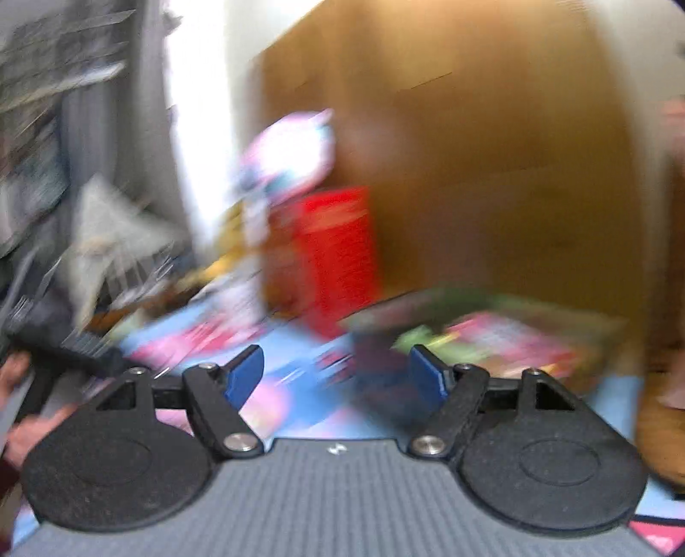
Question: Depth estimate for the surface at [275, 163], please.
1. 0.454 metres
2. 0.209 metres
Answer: 1

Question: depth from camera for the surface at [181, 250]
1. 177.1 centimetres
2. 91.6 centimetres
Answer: 2

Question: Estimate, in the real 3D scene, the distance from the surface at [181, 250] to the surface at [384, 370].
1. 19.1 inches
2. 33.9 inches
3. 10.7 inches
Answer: 2

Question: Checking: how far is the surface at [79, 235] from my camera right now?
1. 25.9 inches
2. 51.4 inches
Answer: 1

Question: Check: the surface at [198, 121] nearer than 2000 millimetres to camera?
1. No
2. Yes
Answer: 2

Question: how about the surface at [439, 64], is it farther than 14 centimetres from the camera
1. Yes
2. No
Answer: 1

